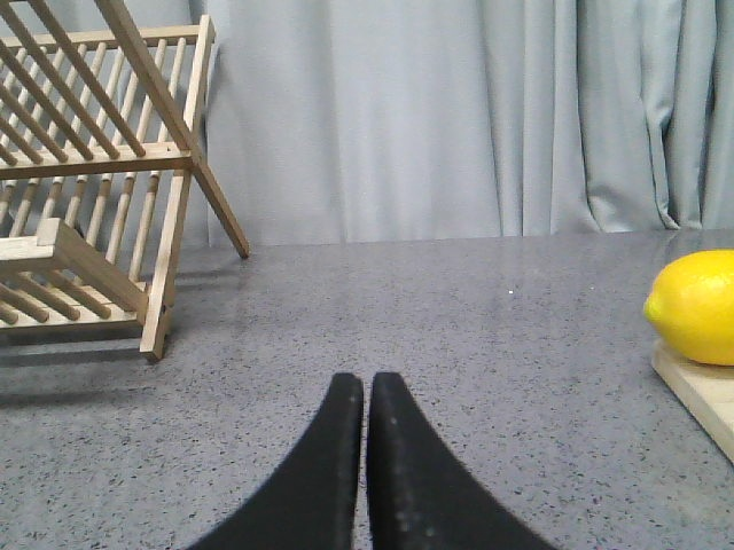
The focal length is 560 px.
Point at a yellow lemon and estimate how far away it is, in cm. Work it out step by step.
Pixel: (689, 306)
Opposite edges: (688, 254), (688, 358)
Apparent size = 358 - 254 = 104 px
Real size: about 5.7 cm
Depth = focal length * real size / apparent size = 560 * 5.7 / 104 = 30.7 cm
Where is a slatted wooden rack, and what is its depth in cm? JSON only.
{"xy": [90, 117], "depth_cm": 44.9}
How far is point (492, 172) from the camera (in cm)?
69.8
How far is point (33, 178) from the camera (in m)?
0.50
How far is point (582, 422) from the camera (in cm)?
31.3
